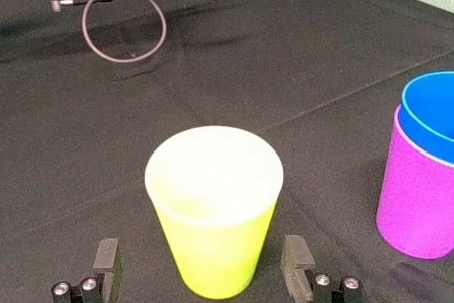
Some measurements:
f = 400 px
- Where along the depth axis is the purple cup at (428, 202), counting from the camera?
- 196 mm
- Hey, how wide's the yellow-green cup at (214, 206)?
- 57 mm
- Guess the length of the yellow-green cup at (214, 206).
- 87 mm
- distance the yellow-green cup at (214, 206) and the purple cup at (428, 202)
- 107 mm
